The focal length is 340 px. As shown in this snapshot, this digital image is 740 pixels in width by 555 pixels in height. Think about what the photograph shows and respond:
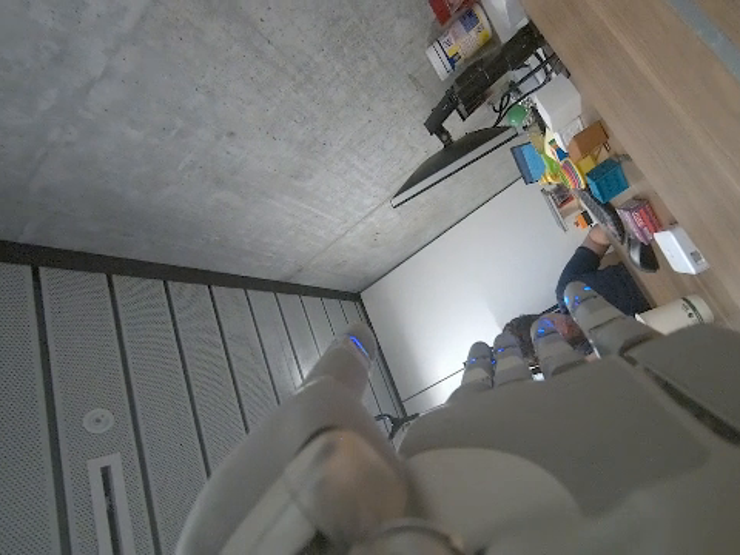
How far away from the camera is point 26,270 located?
4.464 ft

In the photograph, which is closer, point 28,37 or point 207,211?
point 28,37

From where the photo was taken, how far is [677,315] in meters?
0.58

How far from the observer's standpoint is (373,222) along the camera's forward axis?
2.10 m

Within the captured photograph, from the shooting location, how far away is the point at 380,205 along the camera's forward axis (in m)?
1.97

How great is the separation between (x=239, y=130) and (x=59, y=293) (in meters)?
0.84

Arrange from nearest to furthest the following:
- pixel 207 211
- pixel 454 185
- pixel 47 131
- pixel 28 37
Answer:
pixel 28 37 → pixel 47 131 → pixel 207 211 → pixel 454 185

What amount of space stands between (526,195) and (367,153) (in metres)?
1.28

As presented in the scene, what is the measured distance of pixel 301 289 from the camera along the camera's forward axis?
2.42m

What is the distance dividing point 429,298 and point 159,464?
5.907ft

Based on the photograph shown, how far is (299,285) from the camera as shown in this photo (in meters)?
2.43

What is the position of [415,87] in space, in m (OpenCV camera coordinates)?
(0.188, -0.685, 1.360)

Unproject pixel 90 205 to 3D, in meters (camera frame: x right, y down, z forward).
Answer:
(-0.941, -0.221, 1.340)

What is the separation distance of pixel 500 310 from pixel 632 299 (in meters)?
1.12

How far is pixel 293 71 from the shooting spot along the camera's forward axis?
1.15m

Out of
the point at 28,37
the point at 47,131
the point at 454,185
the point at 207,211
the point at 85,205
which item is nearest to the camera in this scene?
the point at 28,37

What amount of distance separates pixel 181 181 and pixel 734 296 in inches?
61.03

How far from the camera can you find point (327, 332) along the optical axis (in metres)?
2.38

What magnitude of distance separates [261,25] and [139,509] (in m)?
1.41

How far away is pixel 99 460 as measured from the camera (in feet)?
3.94

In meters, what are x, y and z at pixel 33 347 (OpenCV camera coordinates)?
(-1.055, 0.210, 1.253)

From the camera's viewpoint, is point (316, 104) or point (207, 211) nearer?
point (316, 104)

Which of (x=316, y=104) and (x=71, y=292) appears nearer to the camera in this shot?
(x=316, y=104)
